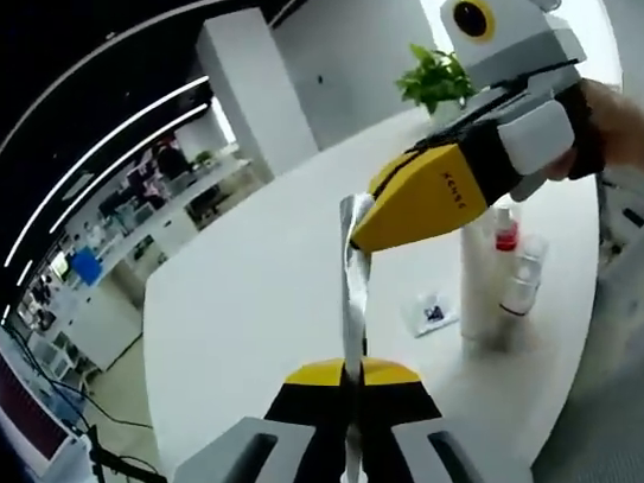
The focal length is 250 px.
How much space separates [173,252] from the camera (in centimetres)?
198.3

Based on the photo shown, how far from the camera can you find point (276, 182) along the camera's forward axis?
3.575 ft

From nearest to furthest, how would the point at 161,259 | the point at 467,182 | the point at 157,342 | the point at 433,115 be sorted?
the point at 467,182
the point at 157,342
the point at 433,115
the point at 161,259

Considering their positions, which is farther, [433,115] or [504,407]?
[433,115]

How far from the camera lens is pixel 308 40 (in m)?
2.33

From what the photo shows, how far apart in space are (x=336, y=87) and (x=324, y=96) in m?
0.24

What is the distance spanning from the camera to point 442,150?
7.4cm

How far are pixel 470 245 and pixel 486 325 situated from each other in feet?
0.37

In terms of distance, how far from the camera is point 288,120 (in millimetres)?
2584

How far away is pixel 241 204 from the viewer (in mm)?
1042

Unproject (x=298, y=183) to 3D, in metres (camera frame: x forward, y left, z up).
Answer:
(0.950, 0.093, 0.223)

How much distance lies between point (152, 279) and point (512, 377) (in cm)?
110.4

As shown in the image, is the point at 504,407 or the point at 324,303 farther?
the point at 324,303

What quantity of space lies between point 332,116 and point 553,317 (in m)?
3.25

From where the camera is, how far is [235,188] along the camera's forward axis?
323.5cm

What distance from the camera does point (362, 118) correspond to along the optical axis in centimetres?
272.8

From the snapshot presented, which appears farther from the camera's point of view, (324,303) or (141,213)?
(141,213)

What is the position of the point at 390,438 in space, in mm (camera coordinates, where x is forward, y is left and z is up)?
(51, -17, -53)

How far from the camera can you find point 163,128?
3.75 meters

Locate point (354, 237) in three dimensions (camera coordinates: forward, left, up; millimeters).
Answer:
(90, -11, 1)

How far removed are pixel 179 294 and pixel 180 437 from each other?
43.6 cm

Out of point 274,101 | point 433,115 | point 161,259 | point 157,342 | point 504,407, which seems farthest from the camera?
point 161,259

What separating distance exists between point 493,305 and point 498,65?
192mm
